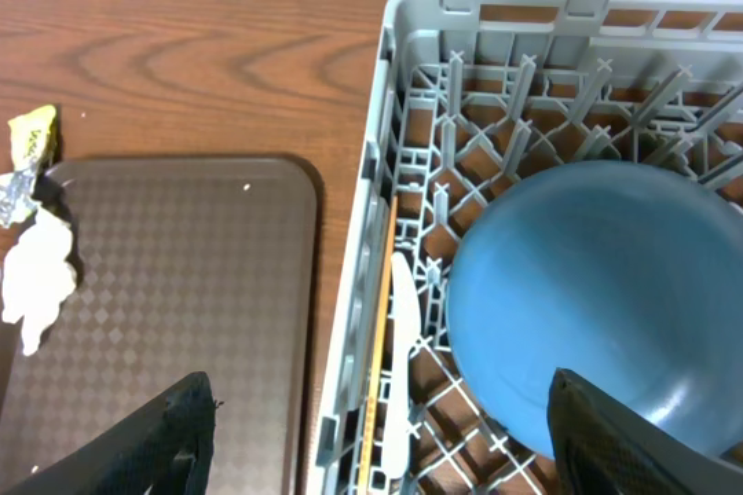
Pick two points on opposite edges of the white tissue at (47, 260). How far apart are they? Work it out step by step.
Real size ≈ 10.3 cm
Opposite edges: (9, 322), (70, 225)
Size in pixels = √((70 − 9)² + (322 − 225)²) = 115 px
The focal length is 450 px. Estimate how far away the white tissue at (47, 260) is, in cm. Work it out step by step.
Distance from the camera = focal length × real size / size in pixels = 450 × 10.3 / 115 = 40.3 cm
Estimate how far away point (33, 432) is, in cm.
39.5
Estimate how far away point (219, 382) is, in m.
0.386
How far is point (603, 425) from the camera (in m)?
0.078
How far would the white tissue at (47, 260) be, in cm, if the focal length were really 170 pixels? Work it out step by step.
Distance from the camera = focal length × real size / size in pixels = 170 × 10.3 / 115 = 15.2 cm
